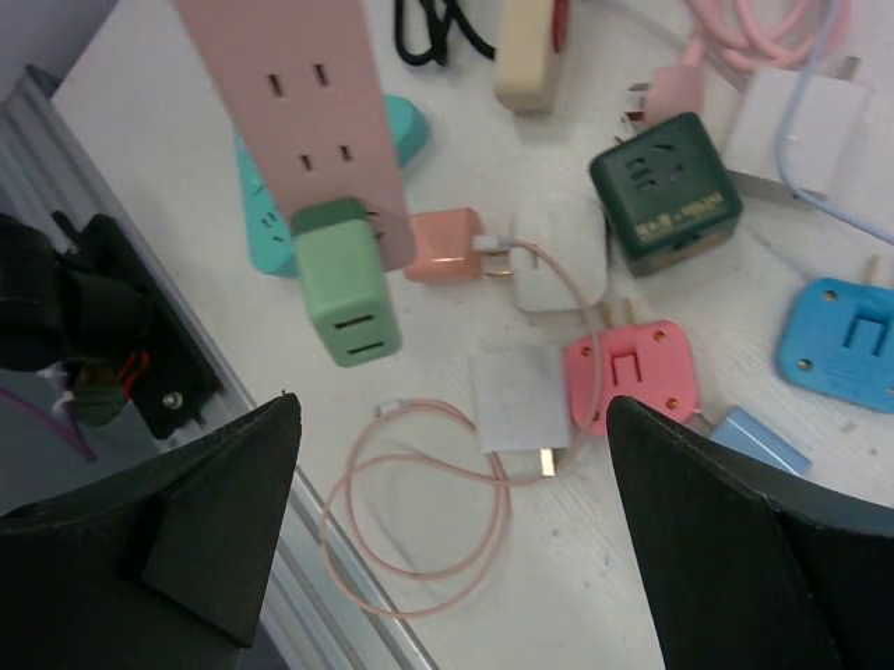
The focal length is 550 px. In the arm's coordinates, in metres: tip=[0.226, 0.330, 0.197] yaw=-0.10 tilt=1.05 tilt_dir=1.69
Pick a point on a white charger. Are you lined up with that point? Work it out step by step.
White charger: pixel (520, 398)
Where the gripper would land, going straight down: (559, 413)
Gap right in the image ≈ -0.021 m
Gap up in the image ≈ 0.008 m
Image right, in the arm's axes = (cos(yaw), sin(yaw)) = (cos(-0.10), sin(-0.10)) = (0.995, -0.100)
Image up, in the arm's axes = (-sin(yaw), cos(yaw)) = (0.100, 0.995)
Move = gap right × image right + gap up × image up = -0.021 × (0.995, -0.100) + 0.008 × (0.100, 0.995) = (-0.020, 0.010) m
Target = tip + move = (0.226, 0.330) + (-0.020, 0.010) = (0.206, 0.340) m
Distance to move = √((-0.020)² + 0.010²) = 0.022 m
Lined up (within 0.02 m)? 0.022 ≥ 0.02, so no
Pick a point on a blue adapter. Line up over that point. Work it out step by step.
Blue adapter: pixel (845, 342)
Where the gripper would land, going straight down: (559, 413)
Gap right in the image ≈ 0.137 m
Gap up in the image ≈ 0.034 m
Image right, in the arm's axes = (cos(yaw), sin(yaw)) = (cos(-0.10), sin(-0.10)) = (0.995, -0.100)
Image up, in the arm's axes = (-sin(yaw), cos(yaw)) = (0.100, 0.995)
Move = gap right × image right + gap up × image up = 0.137 × (0.995, -0.100) + 0.034 × (0.100, 0.995) = (0.140, 0.020) m
Target = tip + move = (0.226, 0.330) + (0.140, 0.020) = (0.366, 0.350) m
Distance to move = √(0.140² + 0.020²) = 0.141 m
Lined up to begin with (within 0.02 m)? 0.141 ≥ 0.02, so no
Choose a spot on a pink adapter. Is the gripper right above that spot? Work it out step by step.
Pink adapter: pixel (630, 374)
Where the gripper would land, going straight down: (559, 413)
Gap right in the image ≈ 0.037 m
Gap up in the image ≈ 0.021 m
Image right, in the arm's axes = (cos(yaw), sin(yaw)) = (cos(-0.10), sin(-0.10)) = (0.995, -0.100)
Image up, in the arm's axes = (-sin(yaw), cos(yaw)) = (0.100, 0.995)
Move = gap right × image right + gap up × image up = 0.037 × (0.995, -0.100) + 0.021 × (0.100, 0.995) = (0.039, 0.017) m
Target = tip + move = (0.226, 0.330) + (0.039, 0.017) = (0.265, 0.347) m
Distance to move = √(0.039² + 0.017²) = 0.043 m
Lined up (within 0.02 m)? 0.043 ≥ 0.02, so no
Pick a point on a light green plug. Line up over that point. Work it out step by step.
Light green plug: pixel (345, 279)
Where the gripper would land, going straight down: (559, 413)
Gap right in the image ≈ -0.033 m
Gap up in the image ≈ 0.039 m
Image right, in the arm's axes = (cos(yaw), sin(yaw)) = (cos(-0.10), sin(-0.10)) = (0.995, -0.100)
Image up, in the arm's axes = (-sin(yaw), cos(yaw)) = (0.100, 0.995)
Move = gap right × image right + gap up × image up = -0.033 × (0.995, -0.100) + 0.039 × (0.100, 0.995) = (-0.029, 0.042) m
Target = tip + move = (0.226, 0.330) + (-0.029, 0.042) = (0.197, 0.372) m
Distance to move = √((-0.029)² + 0.042²) = 0.051 m
Lined up to begin with (within 0.02 m)? 0.051 ≥ 0.02, so no
